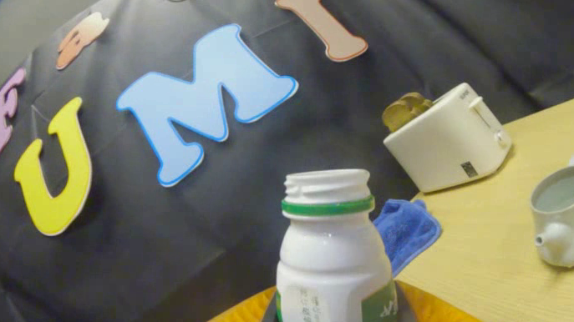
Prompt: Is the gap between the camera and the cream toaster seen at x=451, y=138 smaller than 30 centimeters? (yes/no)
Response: No

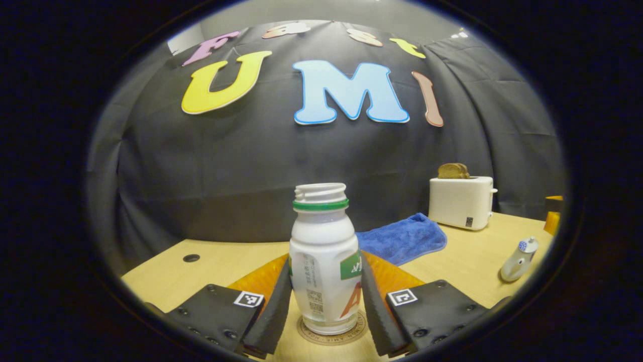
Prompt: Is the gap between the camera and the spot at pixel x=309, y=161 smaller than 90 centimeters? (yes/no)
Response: Yes

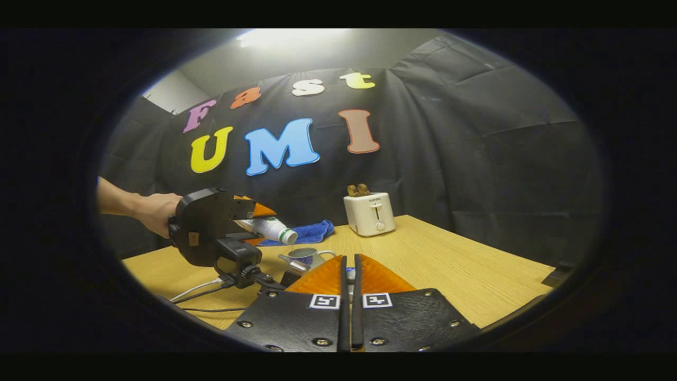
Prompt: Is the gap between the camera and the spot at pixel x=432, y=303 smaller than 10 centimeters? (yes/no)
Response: Yes

